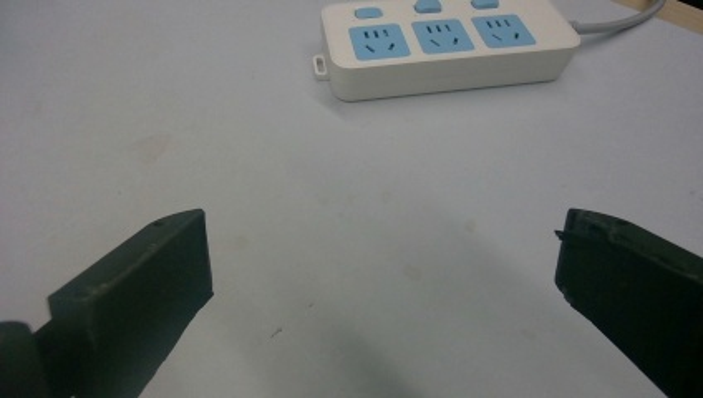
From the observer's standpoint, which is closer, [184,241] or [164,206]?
[184,241]

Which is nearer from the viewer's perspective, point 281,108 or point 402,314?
point 402,314

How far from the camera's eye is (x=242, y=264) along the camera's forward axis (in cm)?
17.9

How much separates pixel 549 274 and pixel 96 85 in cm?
30.3

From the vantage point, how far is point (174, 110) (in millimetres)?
234

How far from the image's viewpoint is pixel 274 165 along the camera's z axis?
212 mm

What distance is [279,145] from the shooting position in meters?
0.220

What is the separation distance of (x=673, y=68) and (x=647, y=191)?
129 millimetres

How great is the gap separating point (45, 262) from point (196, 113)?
115 millimetres

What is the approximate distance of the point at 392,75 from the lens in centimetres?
22.5

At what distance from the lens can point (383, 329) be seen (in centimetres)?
16.4

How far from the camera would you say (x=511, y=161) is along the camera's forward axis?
0.217m

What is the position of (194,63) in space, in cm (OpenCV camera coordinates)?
(-11.2, -9.7, 25.8)

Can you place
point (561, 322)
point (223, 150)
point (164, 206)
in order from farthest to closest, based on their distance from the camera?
point (223, 150) → point (164, 206) → point (561, 322)

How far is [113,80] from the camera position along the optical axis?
0.811 feet

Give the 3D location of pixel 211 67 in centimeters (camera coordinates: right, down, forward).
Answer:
(-10.0, -9.4, 25.6)

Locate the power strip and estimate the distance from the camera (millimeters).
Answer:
(448, 40), 230 millimeters

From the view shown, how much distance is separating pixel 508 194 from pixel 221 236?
0.522 ft
